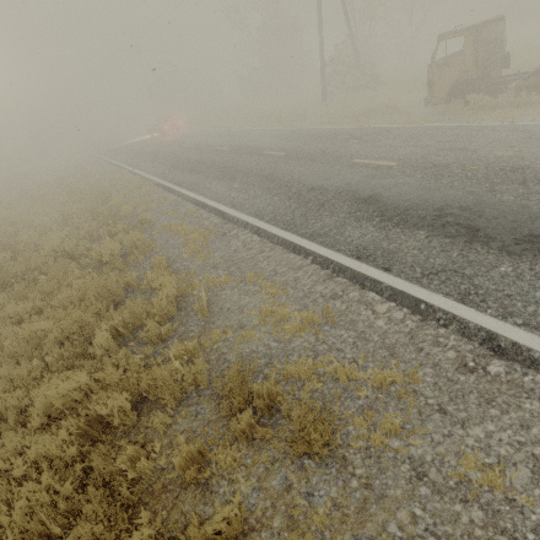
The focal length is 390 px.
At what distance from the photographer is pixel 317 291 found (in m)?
5.97

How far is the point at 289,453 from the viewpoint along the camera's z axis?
12.1ft

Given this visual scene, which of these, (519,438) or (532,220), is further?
(532,220)

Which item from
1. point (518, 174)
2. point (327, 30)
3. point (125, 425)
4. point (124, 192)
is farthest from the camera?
point (327, 30)

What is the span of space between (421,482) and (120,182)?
61.4 ft

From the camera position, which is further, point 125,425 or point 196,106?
point 196,106

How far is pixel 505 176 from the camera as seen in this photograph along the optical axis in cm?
736

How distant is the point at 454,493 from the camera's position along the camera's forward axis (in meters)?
3.13

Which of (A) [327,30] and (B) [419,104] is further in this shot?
(A) [327,30]

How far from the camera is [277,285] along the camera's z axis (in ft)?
21.0

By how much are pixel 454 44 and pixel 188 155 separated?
82.4 feet

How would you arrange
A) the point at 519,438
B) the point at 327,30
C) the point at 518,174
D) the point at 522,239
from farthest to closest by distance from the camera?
the point at 327,30
the point at 518,174
the point at 522,239
the point at 519,438

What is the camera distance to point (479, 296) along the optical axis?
4.78m

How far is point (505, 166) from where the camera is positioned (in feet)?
25.5

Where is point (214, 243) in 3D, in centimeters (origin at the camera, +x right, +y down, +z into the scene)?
(-127, -60, 863)

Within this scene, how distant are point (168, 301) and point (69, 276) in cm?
364

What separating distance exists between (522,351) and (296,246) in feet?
12.9

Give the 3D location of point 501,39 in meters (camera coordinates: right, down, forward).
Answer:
(7.77, -7.84, 13.76)

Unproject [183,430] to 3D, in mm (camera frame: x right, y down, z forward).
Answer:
(-944, 1705, 4215)

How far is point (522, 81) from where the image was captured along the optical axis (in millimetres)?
12313

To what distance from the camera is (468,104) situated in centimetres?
1369

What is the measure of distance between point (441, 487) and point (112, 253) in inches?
296

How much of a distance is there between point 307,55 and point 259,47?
18.8 feet
